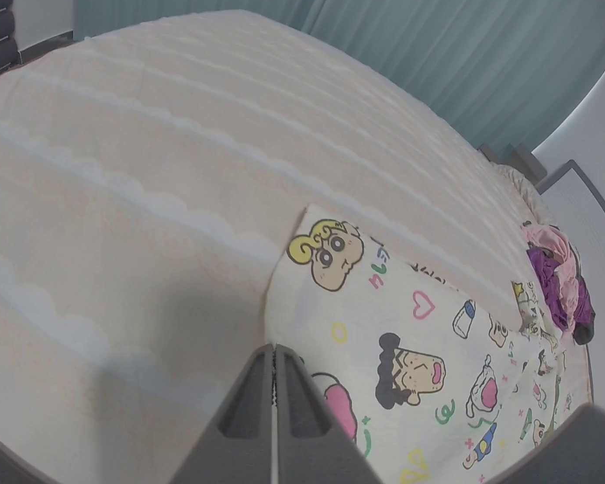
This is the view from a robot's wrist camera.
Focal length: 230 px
- How far are the spot at pixel (235, 251) and the spot at pixel (154, 417) from each other (cm)?
- 8.5 cm.
- Pick the farther one: the spot at pixel (276, 248) or the spot at pixel (267, 321).
- The spot at pixel (276, 248).
- the depth at the spot at pixel (235, 251) (cm)?
- 11.6 cm.
- Which is further into the scene, the spot at pixel (201, 345) or the spot at pixel (318, 236)?
- The spot at pixel (318, 236).
- What's the depth of the spot at pixel (154, 417) in this frame (cm)?
- 6.3 cm.
